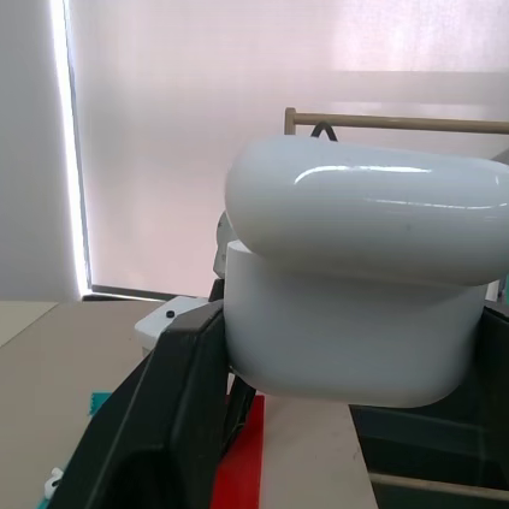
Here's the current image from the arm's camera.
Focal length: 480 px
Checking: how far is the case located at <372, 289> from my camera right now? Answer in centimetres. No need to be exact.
9 centimetres

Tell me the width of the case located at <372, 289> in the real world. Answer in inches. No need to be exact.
2 inches

